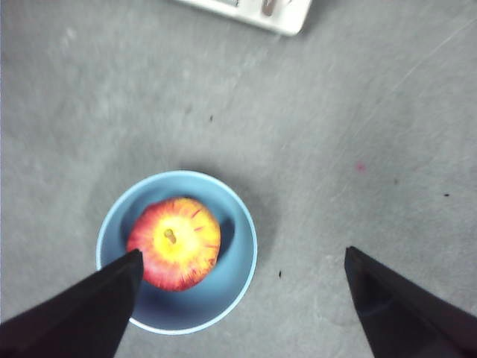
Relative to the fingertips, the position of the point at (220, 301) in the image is lower.
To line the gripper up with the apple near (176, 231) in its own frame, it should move 5.1 cm to the left and 5.5 cm down.
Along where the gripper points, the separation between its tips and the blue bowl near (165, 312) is 9.9 cm.
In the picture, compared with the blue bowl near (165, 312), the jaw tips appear higher.
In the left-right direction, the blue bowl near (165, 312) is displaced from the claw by 6.1 cm to the left.
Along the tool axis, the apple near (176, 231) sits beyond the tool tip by 11.4 cm.
